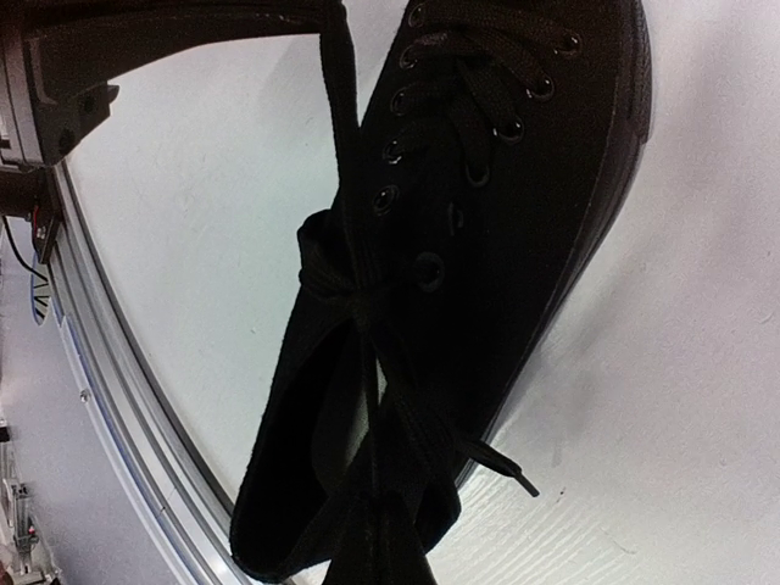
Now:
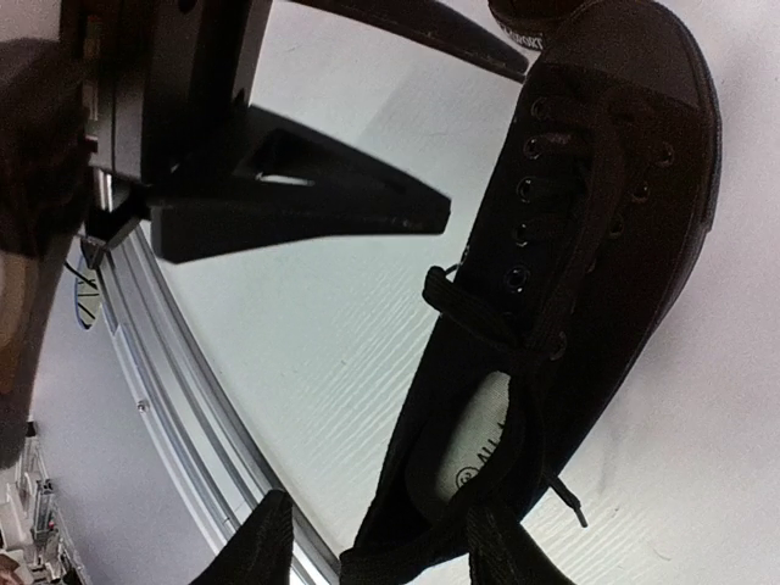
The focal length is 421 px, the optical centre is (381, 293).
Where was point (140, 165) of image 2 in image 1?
moved
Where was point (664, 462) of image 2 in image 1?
[618, 433]
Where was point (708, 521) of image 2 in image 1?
[680, 505]
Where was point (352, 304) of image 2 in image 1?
[259, 268]
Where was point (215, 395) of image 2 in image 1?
[144, 378]
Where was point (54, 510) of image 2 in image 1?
[31, 515]
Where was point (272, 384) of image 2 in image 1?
[193, 362]
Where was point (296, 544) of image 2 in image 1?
[225, 533]
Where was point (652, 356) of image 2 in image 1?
[592, 301]
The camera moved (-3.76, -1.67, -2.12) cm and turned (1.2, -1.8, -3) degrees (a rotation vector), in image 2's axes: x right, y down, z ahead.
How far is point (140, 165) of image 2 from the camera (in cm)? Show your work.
Match in image 1: it moved, so can't triangulate
Depth ~ 8.1 cm
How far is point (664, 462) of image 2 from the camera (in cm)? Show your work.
Match in image 1: (618, 433)
Lens distortion: too large to triangulate
Depth ~ 13.9 cm
